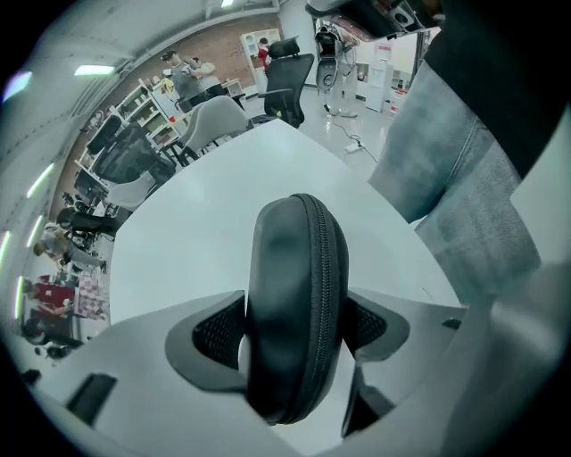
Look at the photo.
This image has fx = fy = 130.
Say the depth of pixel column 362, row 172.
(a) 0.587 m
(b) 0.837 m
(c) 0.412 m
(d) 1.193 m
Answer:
d
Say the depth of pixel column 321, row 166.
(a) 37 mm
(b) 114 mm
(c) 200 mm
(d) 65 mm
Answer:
c
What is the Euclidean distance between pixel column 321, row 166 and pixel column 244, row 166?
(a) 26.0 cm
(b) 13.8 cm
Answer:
b
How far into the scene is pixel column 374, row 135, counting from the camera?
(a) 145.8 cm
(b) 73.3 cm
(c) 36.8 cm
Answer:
a
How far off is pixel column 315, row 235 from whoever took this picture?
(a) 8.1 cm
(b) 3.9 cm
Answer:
a
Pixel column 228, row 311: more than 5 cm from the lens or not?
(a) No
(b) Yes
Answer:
b
